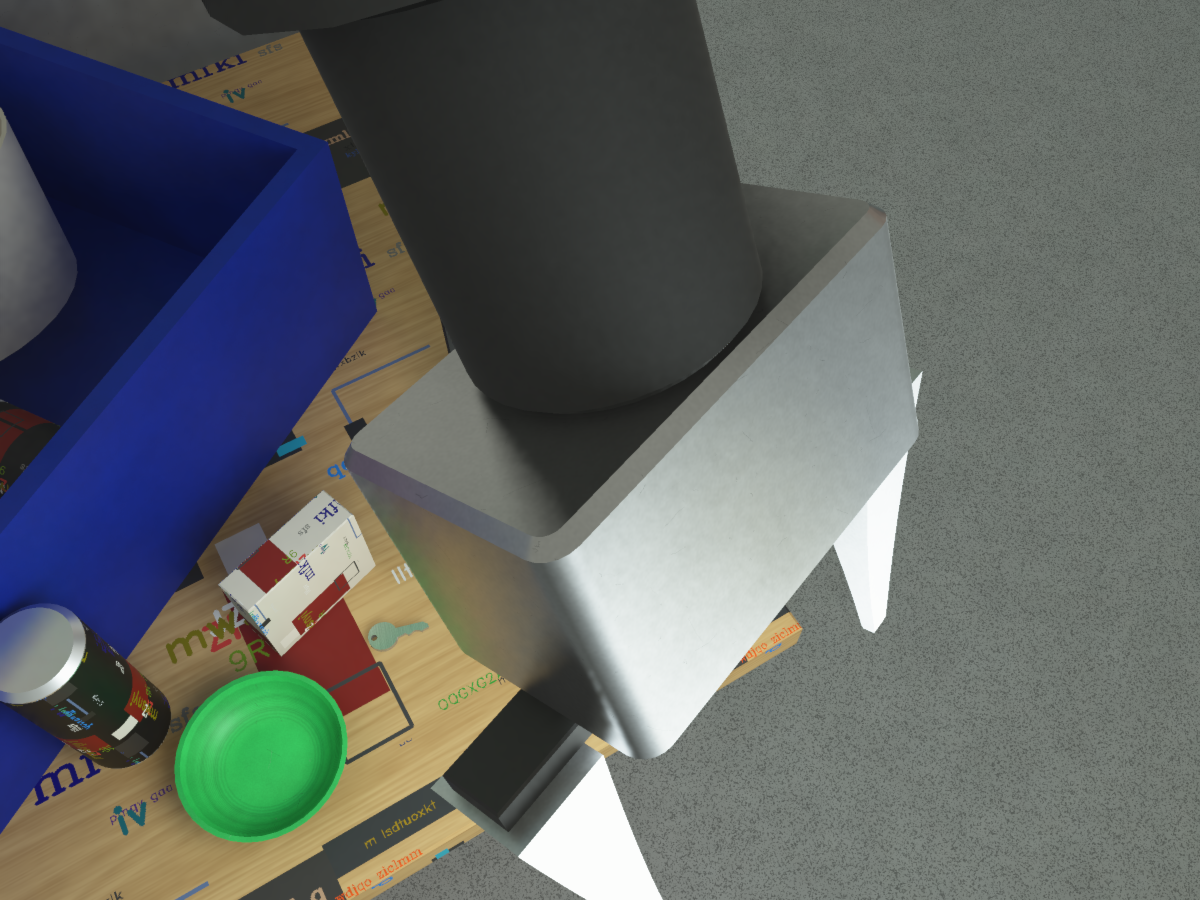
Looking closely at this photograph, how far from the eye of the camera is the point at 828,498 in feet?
0.66

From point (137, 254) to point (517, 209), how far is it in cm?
79.3

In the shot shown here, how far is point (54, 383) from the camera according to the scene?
780mm

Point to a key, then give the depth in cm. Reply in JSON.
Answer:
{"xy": [391, 634], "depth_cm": 68.0}

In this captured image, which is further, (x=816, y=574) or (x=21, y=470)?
(x=816, y=574)

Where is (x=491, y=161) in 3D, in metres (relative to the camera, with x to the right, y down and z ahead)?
(-0.014, -0.037, 0.137)

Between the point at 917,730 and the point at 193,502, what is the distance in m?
0.93

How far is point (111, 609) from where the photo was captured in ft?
2.10

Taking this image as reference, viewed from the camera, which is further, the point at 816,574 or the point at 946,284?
the point at 946,284

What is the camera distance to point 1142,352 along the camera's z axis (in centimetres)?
157.0

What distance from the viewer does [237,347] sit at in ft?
2.17

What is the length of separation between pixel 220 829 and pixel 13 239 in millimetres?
404

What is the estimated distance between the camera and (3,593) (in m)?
0.55

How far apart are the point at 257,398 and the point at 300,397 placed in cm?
5.4

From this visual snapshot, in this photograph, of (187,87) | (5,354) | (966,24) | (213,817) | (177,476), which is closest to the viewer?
(213,817)

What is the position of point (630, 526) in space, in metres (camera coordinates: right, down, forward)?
(0.005, 0.011, 0.159)

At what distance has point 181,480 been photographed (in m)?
0.66

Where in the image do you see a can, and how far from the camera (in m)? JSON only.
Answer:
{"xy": [79, 687], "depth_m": 0.546}

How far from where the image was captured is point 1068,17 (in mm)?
1952
